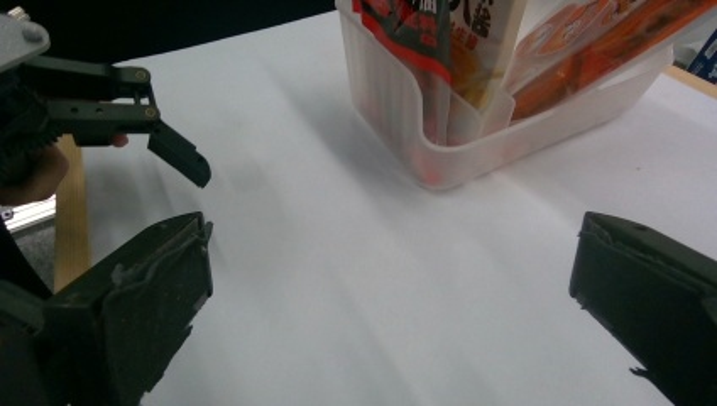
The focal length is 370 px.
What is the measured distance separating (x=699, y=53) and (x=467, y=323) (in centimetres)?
154.6

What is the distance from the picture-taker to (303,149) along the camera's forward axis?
0.294m

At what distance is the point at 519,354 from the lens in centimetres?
19.3

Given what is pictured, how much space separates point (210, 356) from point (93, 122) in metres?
0.137

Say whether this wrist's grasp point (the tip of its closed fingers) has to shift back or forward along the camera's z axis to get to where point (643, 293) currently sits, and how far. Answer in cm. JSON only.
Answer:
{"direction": "back", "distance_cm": 4.4}

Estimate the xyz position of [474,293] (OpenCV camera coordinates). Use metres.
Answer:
(0.068, 0.053, 0.215)

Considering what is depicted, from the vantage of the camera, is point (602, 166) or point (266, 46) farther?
point (266, 46)

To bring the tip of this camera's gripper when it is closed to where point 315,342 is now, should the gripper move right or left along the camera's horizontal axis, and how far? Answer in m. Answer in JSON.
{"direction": "left", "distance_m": 0.032}

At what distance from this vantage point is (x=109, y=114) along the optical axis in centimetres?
19.2

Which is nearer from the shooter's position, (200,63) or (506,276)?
(506,276)

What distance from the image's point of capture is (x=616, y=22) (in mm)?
214

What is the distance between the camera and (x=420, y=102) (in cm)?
20.4

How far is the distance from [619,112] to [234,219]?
12.35 inches

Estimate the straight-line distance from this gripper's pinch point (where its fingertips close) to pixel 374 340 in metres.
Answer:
0.112

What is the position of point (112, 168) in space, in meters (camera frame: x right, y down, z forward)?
(-0.192, -0.027, 0.287)

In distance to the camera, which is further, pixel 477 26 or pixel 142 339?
pixel 477 26

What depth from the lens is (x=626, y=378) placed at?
184 mm

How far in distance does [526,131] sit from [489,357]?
0.142 metres

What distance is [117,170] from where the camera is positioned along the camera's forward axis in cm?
28.6

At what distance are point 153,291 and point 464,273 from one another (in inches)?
7.48

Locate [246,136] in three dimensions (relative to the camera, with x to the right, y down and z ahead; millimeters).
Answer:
(-93, -55, 306)

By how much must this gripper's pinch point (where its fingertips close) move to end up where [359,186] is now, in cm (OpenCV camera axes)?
(-0.8, -1.8, 15.6)

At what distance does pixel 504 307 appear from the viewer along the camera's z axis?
0.209m

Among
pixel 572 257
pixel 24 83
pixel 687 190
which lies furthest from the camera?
pixel 687 190

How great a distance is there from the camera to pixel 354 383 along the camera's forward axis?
0.187 meters

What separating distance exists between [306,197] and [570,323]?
181 millimetres

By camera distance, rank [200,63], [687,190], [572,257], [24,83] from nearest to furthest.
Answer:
[24,83] → [572,257] → [687,190] → [200,63]
